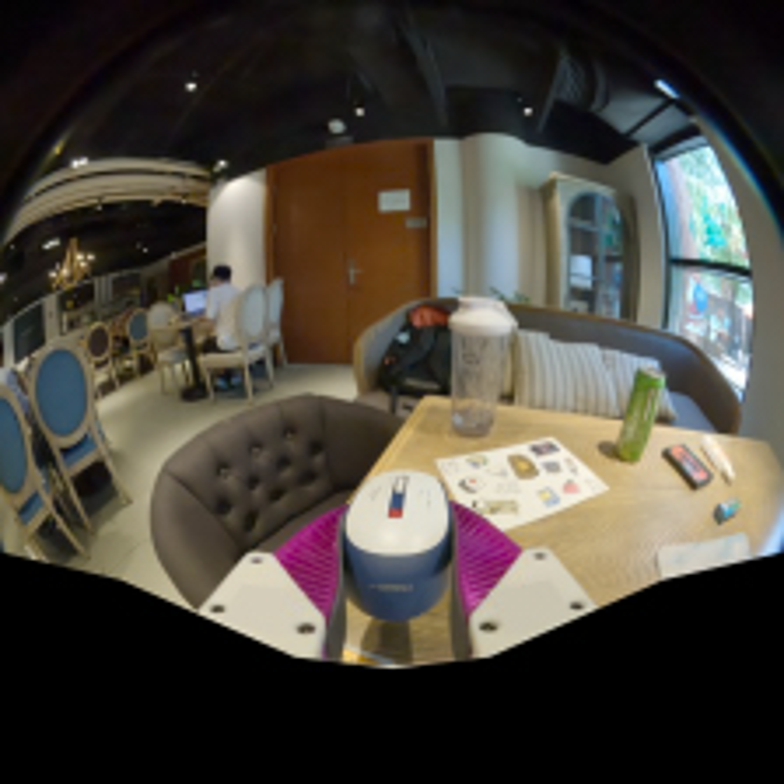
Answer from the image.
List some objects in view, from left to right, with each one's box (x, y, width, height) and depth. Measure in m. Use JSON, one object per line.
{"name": "blue upholstered chair", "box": [126, 308, 28, 66], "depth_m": 3.279}
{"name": "brown leather armchair", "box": [150, 396, 252, 210], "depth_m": 0.602}
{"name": "black backpack", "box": [378, 322, 74, 91], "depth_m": 1.257}
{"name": "white sticker sheet", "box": [438, 438, 171, 94], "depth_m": 0.367}
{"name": "clear plastic bottle", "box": [448, 298, 70, 140], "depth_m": 0.417}
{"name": "striped pillow", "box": [514, 329, 106, 87], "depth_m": 1.101}
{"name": "glass door cabinet", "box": [542, 175, 95, 143], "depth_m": 1.887}
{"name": "striped pillow", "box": [602, 350, 74, 74], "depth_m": 1.089}
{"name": "green bottle", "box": [616, 368, 49, 94], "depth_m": 0.352}

